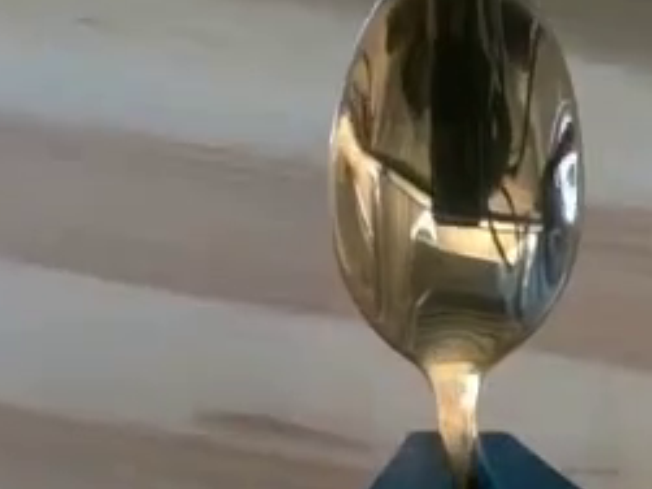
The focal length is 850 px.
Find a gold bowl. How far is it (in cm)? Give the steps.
Position in the image: (450, 149)
Opposite edges: (333, 223), (577, 223)
Apparent span = 577 - 333 = 244 px
Physical span ≈ 3.2 cm
Depth = focal length * physical span / apparent span = 850 * 3.2 / 244 = 11.1 cm
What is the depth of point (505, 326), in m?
0.108
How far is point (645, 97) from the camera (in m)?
0.193
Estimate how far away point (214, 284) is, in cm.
16.7
